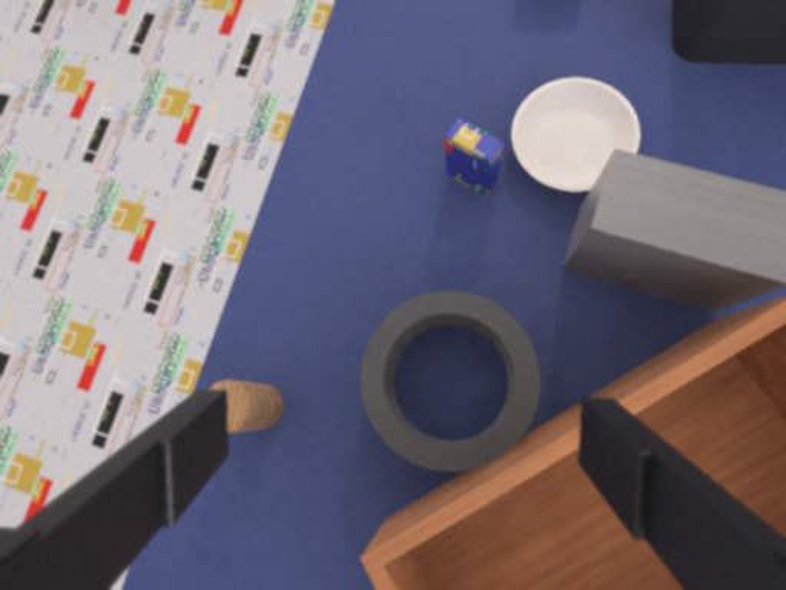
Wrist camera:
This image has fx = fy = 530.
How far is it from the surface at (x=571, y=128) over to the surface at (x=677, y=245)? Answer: 139 millimeters
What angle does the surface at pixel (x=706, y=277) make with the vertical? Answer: 0°
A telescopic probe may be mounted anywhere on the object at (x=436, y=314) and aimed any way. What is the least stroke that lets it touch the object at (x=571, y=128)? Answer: 95 millimeters
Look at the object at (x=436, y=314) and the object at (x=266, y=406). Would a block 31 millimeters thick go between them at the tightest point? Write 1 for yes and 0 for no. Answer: 1
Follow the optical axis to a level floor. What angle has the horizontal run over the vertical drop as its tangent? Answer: 14°
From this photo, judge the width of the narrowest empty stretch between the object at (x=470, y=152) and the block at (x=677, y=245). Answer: 60 millimeters
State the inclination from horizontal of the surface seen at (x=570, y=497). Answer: 0°
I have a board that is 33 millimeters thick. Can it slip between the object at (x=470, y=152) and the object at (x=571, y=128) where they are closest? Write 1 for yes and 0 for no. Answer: 0
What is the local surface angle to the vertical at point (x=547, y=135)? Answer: 90°
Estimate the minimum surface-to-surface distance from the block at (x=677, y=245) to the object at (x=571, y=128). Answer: 4 millimeters
